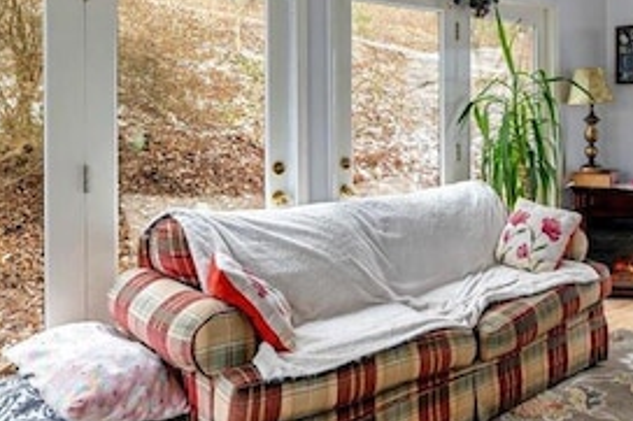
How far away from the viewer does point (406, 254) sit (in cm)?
288

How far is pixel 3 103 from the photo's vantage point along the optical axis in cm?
256

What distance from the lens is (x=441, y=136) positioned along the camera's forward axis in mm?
3666

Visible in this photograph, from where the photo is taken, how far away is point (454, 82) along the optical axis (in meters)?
3.67

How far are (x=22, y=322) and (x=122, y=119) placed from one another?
0.81 metres

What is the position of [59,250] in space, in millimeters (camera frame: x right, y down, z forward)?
(-914, 118, 2719)

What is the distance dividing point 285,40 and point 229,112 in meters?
0.43

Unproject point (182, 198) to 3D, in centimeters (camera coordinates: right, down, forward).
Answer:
(-53, -7, 295)

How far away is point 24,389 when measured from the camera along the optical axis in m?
2.43

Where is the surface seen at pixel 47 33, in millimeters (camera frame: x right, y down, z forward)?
(-956, -674, 2573)

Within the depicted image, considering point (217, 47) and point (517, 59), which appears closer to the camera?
point (217, 47)

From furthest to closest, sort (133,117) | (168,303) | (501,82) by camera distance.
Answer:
(501,82), (133,117), (168,303)

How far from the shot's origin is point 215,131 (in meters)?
2.97

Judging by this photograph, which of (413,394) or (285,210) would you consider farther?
(285,210)

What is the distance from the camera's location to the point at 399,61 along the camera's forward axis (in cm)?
345

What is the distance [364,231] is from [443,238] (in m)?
0.42

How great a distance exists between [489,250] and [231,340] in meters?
1.53

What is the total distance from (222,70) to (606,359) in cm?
227

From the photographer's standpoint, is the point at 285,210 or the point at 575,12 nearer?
the point at 285,210

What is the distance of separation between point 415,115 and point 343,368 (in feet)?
5.94

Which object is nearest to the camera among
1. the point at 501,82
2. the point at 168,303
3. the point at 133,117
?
the point at 168,303

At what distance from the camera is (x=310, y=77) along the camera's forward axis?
10.2 ft

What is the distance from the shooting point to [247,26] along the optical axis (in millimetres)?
2976
